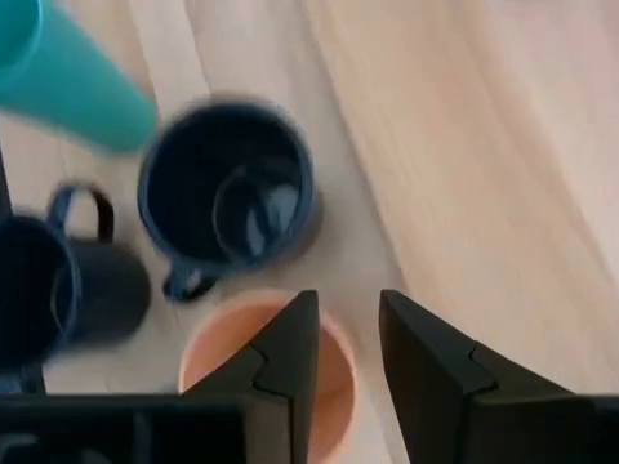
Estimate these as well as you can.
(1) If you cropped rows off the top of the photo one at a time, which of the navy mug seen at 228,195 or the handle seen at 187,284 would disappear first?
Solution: the navy mug
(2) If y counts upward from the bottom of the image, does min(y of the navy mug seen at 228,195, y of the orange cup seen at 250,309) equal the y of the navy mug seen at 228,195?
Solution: no
